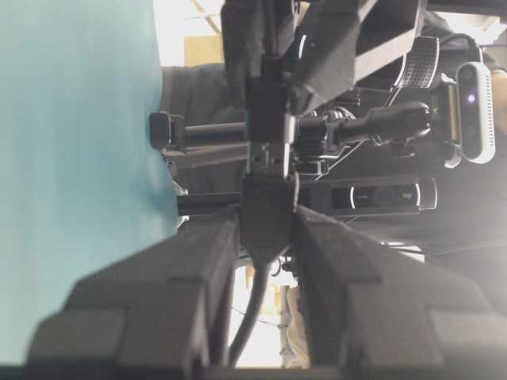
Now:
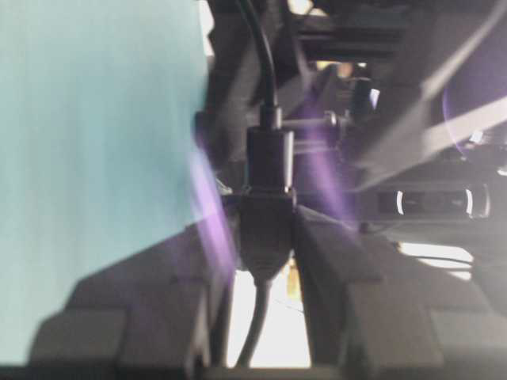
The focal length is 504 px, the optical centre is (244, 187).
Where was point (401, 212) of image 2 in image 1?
[353, 206]
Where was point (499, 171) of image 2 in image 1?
[446, 164]
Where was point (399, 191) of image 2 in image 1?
[352, 187]
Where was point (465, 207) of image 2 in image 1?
[414, 200]
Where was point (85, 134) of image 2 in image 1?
[32, 127]
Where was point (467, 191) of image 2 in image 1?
[416, 185]
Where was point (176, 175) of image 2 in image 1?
[131, 175]
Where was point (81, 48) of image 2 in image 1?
[27, 41]
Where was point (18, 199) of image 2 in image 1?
out of view
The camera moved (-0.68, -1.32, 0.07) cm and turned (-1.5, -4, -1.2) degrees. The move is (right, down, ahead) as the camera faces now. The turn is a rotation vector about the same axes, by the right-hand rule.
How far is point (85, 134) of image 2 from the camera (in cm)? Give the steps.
Match in image 1: (32, 127)
Lens distortion: small
Without the rotation = (32, 127) rotated by (1.5, 4, 1.2) degrees = (73, 111)
Parallax in y = 111 − 134 = -23 px
Pixels from centre = 111 − 187 = -76 px
Depth = (focal length × move down − pixels from centre × move ahead) / parallax = (504 × (-1.32) − (-76) × 0.07) / (-23) = (-665.28 − (-5.32)) / (-23) = -659.96 / (-23) = 28.7 cm
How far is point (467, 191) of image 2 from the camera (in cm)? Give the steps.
Match in image 1: (416, 185)
Lens distortion: small
Without the rotation = (416, 185) rotated by (1.5, 4, 1.2) degrees = (457, 176)
Parallax in y = 176 − 191 = -15 px
Pixels from centre = 176 − 187 = -11 px
Depth = (focal length × move down − pixels from centre × move ahead) / parallax = (504 × (-1.32) − (-11) × 0.07) / (-15) = (-665.28 − (-0.77)) / (-15) = -664.51 / (-15) = 44.3 cm
